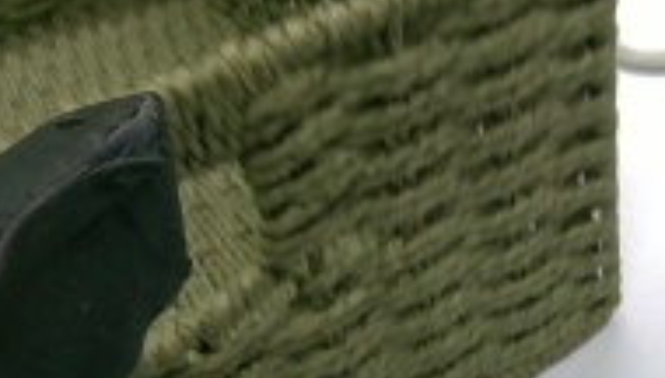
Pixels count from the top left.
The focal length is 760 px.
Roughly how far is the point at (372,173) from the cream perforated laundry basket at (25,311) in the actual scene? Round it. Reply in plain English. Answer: The camera can't see the cream perforated laundry basket from here.
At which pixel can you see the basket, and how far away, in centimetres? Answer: (411,138), 15 cm
